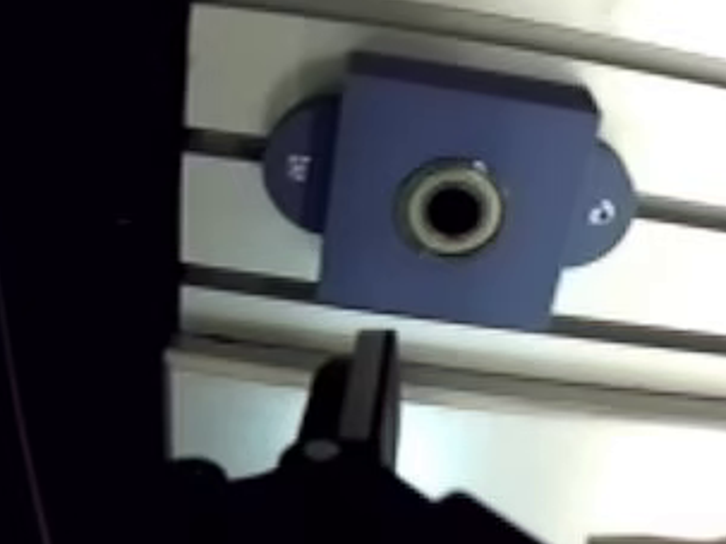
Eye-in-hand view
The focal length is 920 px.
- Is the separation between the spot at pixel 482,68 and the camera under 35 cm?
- yes
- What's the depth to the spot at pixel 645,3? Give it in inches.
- Looks like 10.3 in.
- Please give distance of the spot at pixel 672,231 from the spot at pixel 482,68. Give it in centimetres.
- Best guess: 8.7 cm.
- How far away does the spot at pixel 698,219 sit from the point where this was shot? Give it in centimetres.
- The spot at pixel 698,219 sits about 30.2 cm away.
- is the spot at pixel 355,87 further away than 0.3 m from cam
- no
